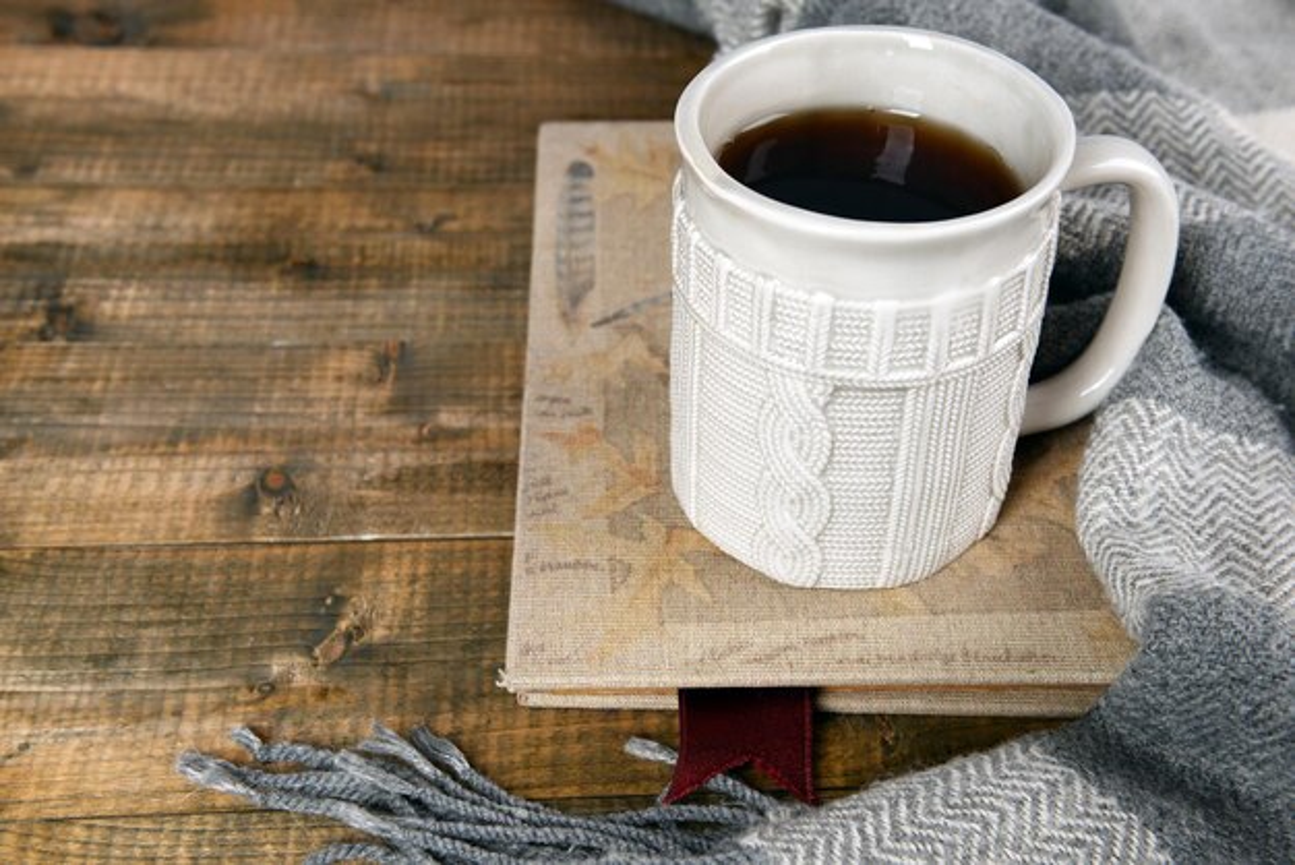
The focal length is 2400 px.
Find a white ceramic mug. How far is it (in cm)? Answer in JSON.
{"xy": [882, 313], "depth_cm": 50.3}
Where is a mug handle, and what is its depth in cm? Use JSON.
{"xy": [1128, 288], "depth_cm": 56.7}
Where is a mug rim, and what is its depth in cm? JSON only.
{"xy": [845, 224], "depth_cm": 49.1}
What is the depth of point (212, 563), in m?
0.599
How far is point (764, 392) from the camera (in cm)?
52.6
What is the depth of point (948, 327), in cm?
50.9
